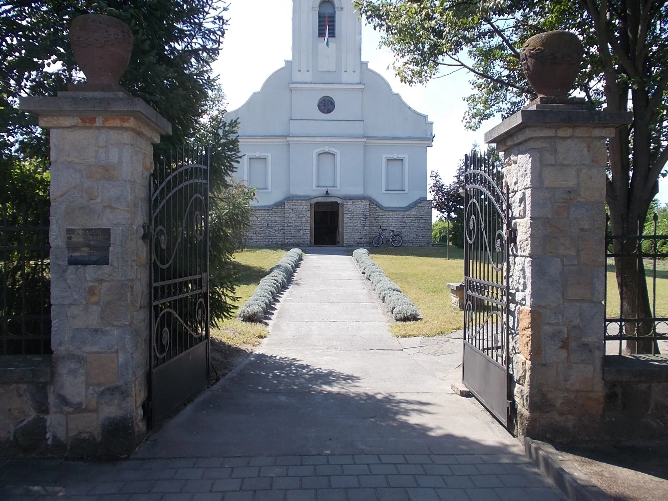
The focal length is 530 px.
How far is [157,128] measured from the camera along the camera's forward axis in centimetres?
462

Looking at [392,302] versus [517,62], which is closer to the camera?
[517,62]

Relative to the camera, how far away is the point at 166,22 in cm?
609

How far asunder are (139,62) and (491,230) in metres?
4.17

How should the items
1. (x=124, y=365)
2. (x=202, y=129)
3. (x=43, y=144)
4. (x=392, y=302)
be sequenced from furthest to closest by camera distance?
(x=392, y=302)
(x=202, y=129)
(x=43, y=144)
(x=124, y=365)

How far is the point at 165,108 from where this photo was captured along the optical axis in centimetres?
604

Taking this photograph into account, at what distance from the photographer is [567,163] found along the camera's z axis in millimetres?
4266

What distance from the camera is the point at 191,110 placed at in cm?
648

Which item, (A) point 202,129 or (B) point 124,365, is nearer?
(B) point 124,365

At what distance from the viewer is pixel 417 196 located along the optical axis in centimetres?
3050

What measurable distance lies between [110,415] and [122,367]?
392 millimetres

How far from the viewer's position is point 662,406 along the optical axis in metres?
4.40

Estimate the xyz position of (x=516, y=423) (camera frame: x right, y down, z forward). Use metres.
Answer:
(1.57, 1.49, 4.55)

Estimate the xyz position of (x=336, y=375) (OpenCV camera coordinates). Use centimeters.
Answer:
(3, 157, 663)

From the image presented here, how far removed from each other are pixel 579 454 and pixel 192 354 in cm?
372

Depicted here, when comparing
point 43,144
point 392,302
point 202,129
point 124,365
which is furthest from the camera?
point 392,302

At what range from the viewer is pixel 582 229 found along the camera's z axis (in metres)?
4.29

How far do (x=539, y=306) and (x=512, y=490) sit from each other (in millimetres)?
1413

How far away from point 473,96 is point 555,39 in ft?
15.0

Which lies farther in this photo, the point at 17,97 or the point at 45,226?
the point at 17,97

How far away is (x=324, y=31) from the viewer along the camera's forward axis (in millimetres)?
29156

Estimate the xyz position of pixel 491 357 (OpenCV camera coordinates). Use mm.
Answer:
(1554, 1054, 5219)

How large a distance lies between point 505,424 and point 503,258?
4.79 feet
